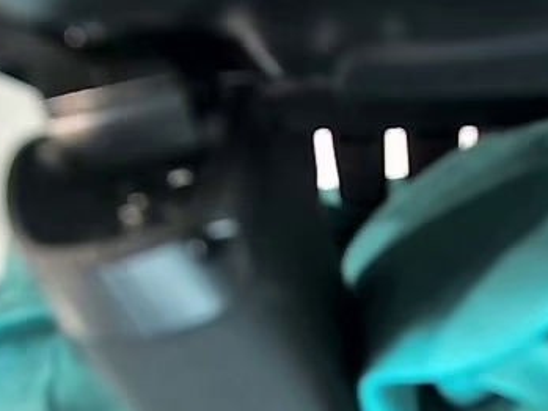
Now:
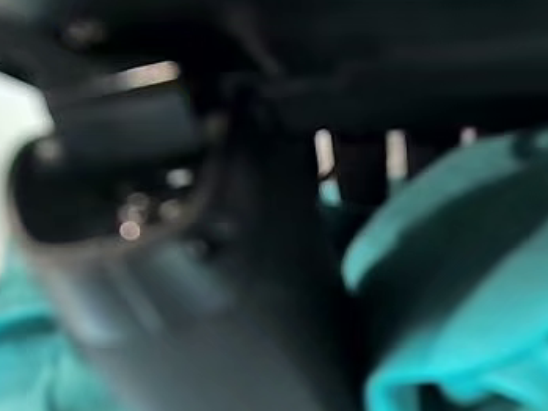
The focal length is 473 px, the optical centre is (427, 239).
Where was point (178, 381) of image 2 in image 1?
moved
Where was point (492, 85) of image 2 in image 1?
on the gripper
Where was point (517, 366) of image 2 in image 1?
moved
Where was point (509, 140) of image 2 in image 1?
moved
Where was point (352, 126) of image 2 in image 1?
on the gripper
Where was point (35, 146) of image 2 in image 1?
on the gripper
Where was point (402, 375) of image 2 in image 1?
moved
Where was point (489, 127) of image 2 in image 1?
on the gripper
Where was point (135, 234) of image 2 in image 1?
moved
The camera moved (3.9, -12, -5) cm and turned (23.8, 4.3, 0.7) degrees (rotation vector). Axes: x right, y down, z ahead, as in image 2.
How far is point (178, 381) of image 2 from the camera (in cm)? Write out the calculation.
In image 1: it moved, so can't triangulate
Estimated depth ≈ 6.2 cm
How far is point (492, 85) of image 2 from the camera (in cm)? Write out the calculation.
In image 1: it moves with the camera, so can't triangulate
Estimated depth ≈ 6.6 cm
